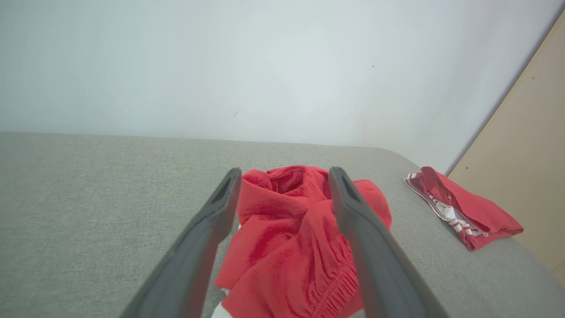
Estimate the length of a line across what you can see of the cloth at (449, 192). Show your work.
Actual size ≈ 17.0 cm
Opposite edges: (424, 167), (496, 239)
Size in pixels = √((496 - 424)² + (239 - 167)²) = 102 px
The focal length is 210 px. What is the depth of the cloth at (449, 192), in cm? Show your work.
Depth = focal length × actual size / size in pixels = 210 × 17.0 / 102 = 35.0 cm
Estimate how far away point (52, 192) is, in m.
0.208
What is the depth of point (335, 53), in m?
0.579
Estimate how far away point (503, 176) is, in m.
1.007
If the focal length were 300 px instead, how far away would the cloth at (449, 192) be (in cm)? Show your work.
Depth = focal length × actual size / size in pixels = 300 × 17.0 / 102 = 50.0 cm
